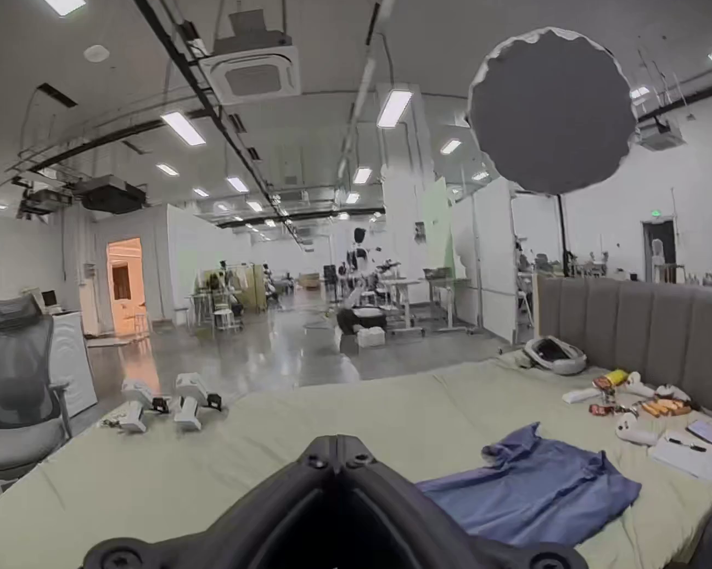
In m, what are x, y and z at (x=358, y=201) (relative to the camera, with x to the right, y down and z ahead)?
(0.083, -2.168, 7.927)

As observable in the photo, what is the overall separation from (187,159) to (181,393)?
7.807 meters

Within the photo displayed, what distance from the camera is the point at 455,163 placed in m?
7.378

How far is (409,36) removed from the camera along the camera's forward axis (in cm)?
455.8

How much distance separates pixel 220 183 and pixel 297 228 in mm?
2413

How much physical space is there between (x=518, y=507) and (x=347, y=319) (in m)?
4.063

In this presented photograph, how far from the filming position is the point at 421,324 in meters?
4.774

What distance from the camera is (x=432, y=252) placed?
4.704 meters

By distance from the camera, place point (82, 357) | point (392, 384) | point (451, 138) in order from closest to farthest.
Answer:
1. point (392, 384)
2. point (82, 357)
3. point (451, 138)

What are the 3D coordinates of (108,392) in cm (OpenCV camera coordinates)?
(-249.9, 105.6, 235.7)

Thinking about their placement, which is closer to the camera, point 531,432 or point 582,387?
point 531,432

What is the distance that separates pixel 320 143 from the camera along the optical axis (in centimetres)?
792.4

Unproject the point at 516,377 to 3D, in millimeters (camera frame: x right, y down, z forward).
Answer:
(624, 349, 1067)

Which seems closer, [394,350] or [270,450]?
[270,450]

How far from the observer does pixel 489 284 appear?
3542 mm

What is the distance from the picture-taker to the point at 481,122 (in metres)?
1.251

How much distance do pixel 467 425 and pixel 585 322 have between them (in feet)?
2.367

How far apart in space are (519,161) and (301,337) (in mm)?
3979

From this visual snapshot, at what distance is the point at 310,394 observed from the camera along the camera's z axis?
113.3 cm

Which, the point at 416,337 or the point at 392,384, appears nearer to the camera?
the point at 392,384

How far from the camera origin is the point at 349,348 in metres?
3.822

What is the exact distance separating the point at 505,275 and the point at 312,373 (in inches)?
88.27

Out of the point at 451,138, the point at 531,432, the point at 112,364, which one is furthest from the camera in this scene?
the point at 451,138
